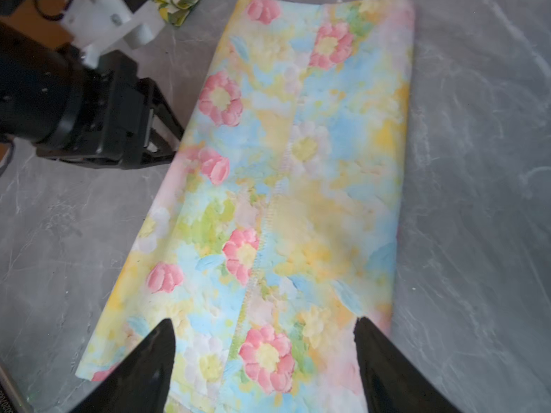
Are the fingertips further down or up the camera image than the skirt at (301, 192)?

The fingertips are further down in the camera image.

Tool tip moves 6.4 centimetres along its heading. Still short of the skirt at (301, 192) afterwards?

yes

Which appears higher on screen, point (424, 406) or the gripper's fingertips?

In the photo, the gripper's fingertips appear higher than point (424, 406).

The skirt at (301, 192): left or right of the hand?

Horizontally, the skirt at (301, 192) is offset from the gripper to the right.

